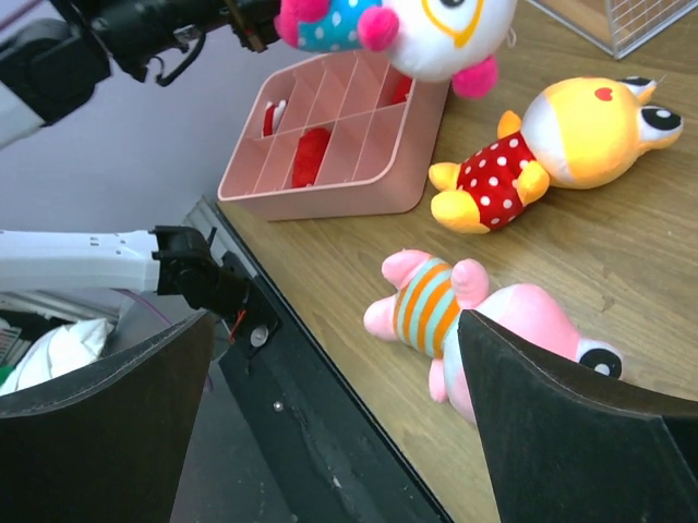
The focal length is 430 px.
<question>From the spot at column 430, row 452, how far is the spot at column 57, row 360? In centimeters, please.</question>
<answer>~64.6 centimeters</answer>
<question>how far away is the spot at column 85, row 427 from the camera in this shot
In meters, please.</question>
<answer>~0.079 meters</answer>
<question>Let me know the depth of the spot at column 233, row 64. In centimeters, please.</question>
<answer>~73.2 centimeters</answer>
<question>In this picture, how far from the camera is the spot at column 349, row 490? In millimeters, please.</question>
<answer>~410 millimeters</answer>
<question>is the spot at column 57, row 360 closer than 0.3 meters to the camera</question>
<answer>no</answer>
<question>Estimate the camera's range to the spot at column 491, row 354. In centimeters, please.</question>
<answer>~11.6 centimeters</answer>
